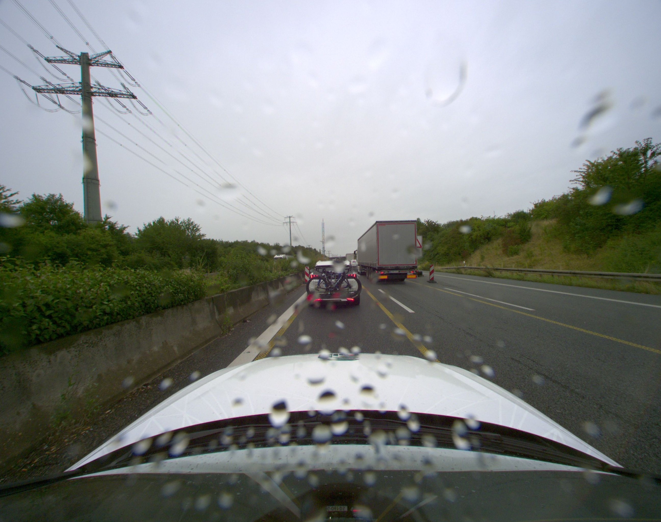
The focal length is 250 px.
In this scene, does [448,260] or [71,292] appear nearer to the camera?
[71,292]

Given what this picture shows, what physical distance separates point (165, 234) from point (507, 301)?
141 ft

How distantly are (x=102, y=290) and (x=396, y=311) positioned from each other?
6496 mm

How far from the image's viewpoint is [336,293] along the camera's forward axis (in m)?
7.55

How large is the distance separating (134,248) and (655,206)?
180 feet

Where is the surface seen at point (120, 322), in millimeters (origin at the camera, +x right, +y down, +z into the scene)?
(-2682, 769, 3087)

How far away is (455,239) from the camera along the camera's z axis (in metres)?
38.7

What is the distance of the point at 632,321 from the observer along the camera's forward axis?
5749 mm

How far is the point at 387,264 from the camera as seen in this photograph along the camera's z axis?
1514 centimetres

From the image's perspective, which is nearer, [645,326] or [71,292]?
[71,292]

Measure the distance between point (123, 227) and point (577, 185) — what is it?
56495 mm

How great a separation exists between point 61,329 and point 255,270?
20.0 feet

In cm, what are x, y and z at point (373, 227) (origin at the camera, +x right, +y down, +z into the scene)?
(240, -199, 1545)

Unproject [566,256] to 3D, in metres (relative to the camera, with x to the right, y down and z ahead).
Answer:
(18.67, -0.28, 19.98)

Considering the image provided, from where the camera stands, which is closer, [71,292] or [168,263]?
[71,292]

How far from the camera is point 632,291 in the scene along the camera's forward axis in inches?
410

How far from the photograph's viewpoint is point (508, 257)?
25584 millimetres

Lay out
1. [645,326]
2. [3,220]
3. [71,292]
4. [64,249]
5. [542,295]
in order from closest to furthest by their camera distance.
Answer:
[71,292], [645,326], [542,295], [3,220], [64,249]

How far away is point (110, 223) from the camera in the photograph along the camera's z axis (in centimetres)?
3425

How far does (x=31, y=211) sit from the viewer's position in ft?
91.3

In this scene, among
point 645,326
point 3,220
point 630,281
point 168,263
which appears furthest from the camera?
point 168,263

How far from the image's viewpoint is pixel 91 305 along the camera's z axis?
278cm

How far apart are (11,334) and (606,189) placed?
31254 mm
